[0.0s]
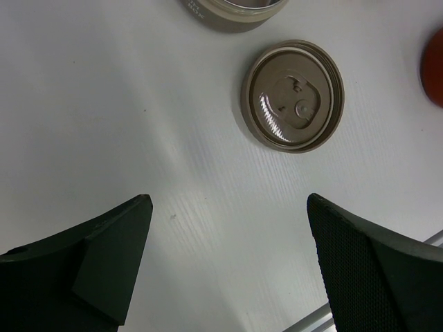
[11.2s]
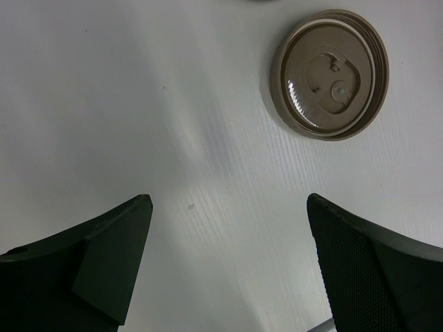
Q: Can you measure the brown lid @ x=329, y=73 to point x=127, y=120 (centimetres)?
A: 18.9 cm
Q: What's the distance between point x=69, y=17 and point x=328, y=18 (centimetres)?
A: 21.6 cm
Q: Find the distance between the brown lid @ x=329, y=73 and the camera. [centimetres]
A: 25.5 cm
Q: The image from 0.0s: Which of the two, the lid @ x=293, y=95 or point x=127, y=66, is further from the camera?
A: The lid @ x=293, y=95
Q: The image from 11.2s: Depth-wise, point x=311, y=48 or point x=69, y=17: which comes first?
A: Point x=69, y=17
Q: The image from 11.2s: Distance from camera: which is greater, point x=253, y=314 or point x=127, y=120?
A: Point x=253, y=314
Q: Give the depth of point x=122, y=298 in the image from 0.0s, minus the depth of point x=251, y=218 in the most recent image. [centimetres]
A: -15.2 cm
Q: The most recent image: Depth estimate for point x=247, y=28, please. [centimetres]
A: 23.4 cm
